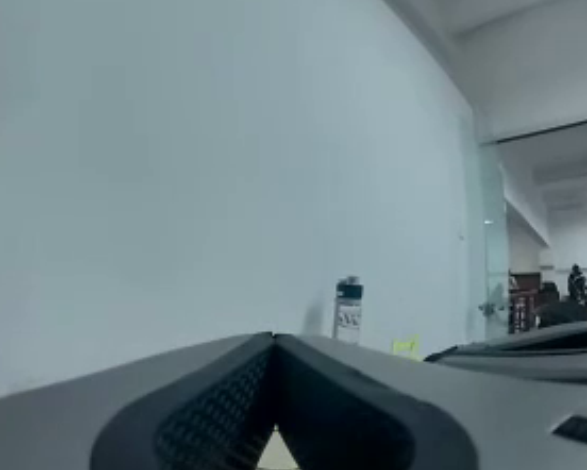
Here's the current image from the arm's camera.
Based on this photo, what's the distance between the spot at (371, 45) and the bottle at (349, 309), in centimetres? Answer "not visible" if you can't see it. 108.6
